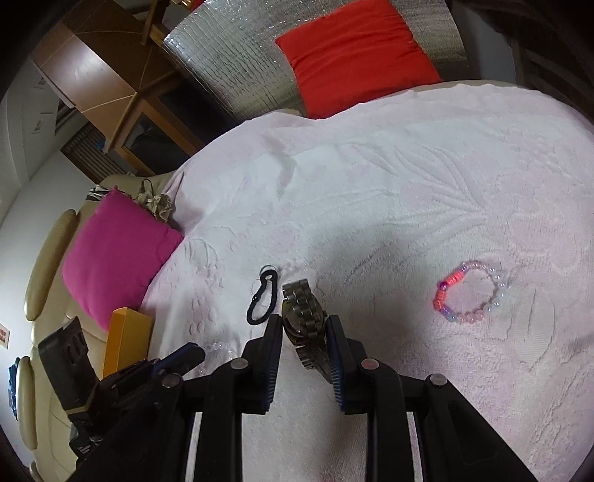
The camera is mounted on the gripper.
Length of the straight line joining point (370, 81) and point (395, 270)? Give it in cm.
54.8 cm

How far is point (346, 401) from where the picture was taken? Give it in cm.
6.3 cm

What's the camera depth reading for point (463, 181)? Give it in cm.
18.0 cm

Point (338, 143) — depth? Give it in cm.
34.7 cm

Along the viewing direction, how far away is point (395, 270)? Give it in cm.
17.9 cm

